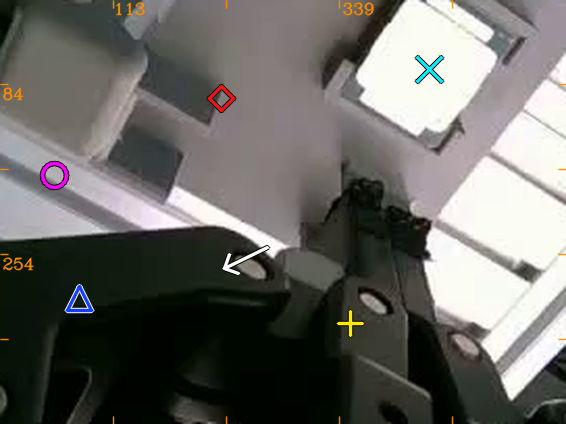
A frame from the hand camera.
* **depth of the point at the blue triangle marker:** 9.4 centimetres
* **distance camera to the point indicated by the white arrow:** 11.2 centimetres
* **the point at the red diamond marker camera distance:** 34.6 centimetres
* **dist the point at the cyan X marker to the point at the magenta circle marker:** 16.9 centimetres
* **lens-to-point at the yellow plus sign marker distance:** 11.2 centimetres
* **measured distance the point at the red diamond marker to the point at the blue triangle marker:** 25.8 centimetres
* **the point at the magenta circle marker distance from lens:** 37.2 centimetres
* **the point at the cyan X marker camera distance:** 32.1 centimetres
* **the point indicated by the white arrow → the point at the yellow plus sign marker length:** 1.9 centimetres
